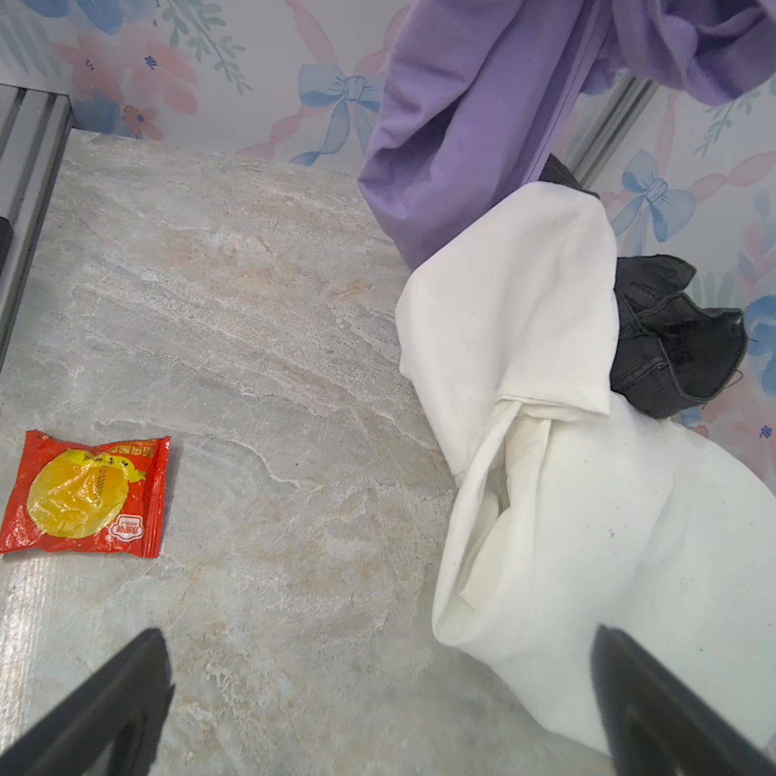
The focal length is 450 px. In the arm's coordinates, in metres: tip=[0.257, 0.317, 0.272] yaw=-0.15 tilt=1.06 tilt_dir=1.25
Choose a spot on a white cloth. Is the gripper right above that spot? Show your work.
White cloth: at (543, 571)
Spot straight below the gripper: (268, 687)
Error right in the image ≈ 0.145 m
Error up in the image ≈ 0.052 m
Image right, in the arm's axes = (cos(yaw), sin(yaw)) = (cos(-0.15), sin(-0.15)) = (0.989, -0.149)
Image up, in the arm's axes = (-sin(yaw), cos(yaw)) = (0.149, 0.989)
Move = error right * image right + error up * image up = 0.145 * (0.989, -0.149) + 0.052 * (0.149, 0.989) = (0.151, 0.030) m
Goal = tip + move = (0.257, 0.317) + (0.151, 0.030) = (0.408, 0.347) m
Distance to move = sqrt(0.151^2 + 0.030^2) = 0.154 m
Lined up (within 0.02 m)? 0.154 >= 0.02, so no
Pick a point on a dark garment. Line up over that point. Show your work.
Dark garment: at (679, 350)
Spot straight below the gripper: (268, 687)
Error right in the image ≈ 0.301 m
Error up in the image ≈ 0.223 m
Image right, in the arm's axes = (cos(yaw), sin(yaw)) = (cos(-0.15), sin(-0.15)) = (0.989, -0.149)
Image up, in the arm's axes = (-sin(yaw), cos(yaw)) = (0.149, 0.989)
Move = error right * image right + error up * image up = 0.301 * (0.989, -0.149) + 0.223 * (0.149, 0.989) = (0.331, 0.176) m
Goal = tip + move = (0.257, 0.317) + (0.331, 0.176) = (0.588, 0.493) m
Distance to move = sqrt(0.331^2 + 0.176^2) = 0.375 m
Already lined up (within 0.02 m)? 0.375 >= 0.02, so no
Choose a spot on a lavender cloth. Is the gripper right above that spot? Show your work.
Lavender cloth: at (480, 142)
Spot straight below the gripper: (268, 687)
Error right in the image ≈ 0.086 m
Error up in the image ≈ 0.295 m
Image right, in the arm's axes = (cos(yaw), sin(yaw)) = (cos(-0.15), sin(-0.15)) = (0.989, -0.149)
Image up, in the arm's axes = (-sin(yaw), cos(yaw)) = (0.149, 0.989)
Move = error right * image right + error up * image up = 0.086 * (0.989, -0.149) + 0.295 * (0.149, 0.989) = (0.129, 0.279) m
Goal = tip + move = (0.257, 0.317) + (0.129, 0.279) = (0.386, 0.596) m
Distance to move = sqrt(0.129^2 + 0.279^2) = 0.307 m
Lined up (within 0.02 m)? 0.307 >= 0.02, so no
